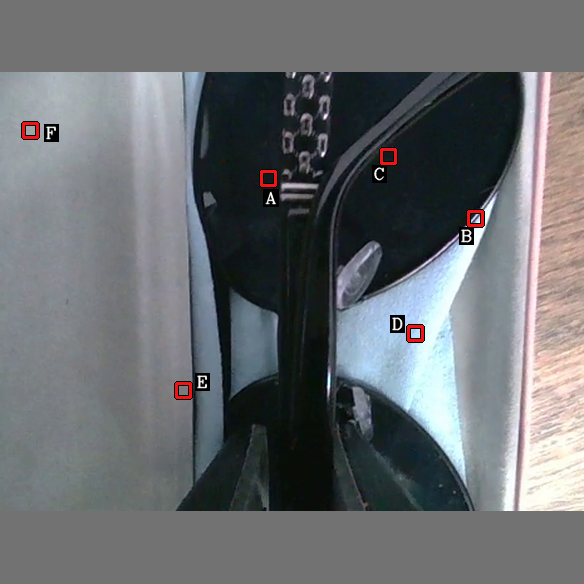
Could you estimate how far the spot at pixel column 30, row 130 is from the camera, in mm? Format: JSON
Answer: {"result_mm": 102}
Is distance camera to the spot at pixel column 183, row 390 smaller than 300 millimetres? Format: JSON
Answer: {"result": true}
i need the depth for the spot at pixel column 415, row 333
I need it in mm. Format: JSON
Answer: {"result_mm": 104}
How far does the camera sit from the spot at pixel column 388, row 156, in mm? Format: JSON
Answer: {"result_mm": 95}
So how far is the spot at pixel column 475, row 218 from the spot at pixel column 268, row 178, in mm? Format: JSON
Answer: {"result_mm": 42}
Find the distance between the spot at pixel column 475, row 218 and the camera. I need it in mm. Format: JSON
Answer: {"result_mm": 97}
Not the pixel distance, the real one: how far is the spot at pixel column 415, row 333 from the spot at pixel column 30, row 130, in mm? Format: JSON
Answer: {"result_mm": 92}
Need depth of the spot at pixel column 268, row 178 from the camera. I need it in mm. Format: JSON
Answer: {"result_mm": 99}
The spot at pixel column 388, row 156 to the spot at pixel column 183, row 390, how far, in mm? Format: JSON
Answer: {"result_mm": 67}
